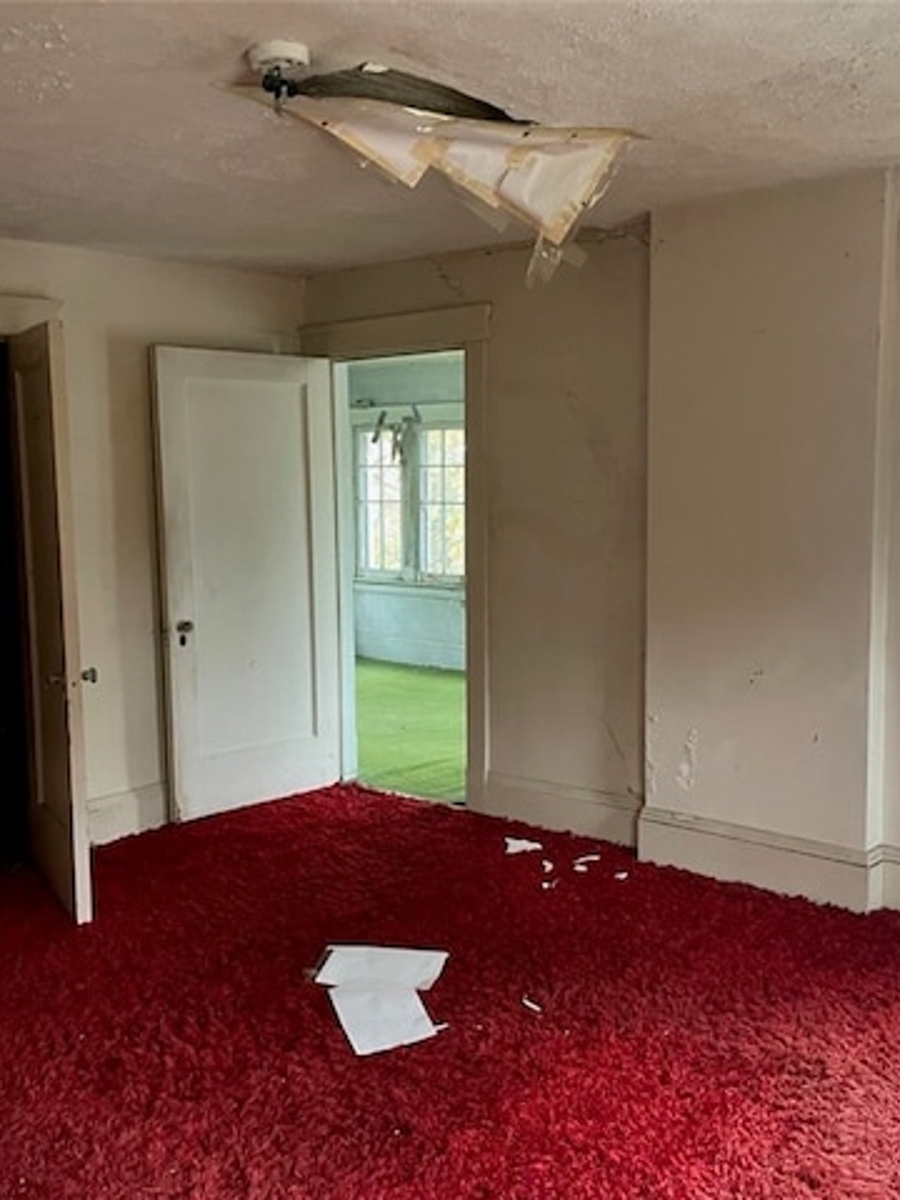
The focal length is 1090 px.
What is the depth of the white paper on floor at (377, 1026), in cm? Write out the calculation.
Edge pixels: (339, 1024), (438, 1024)
Real span ≈ 27.3 cm
Span in the image = 438 − 339 = 99 px
Distance = focal length × real span ÷ span in the image = 1090 × 27.3 ÷ 99 = 300.6 cm
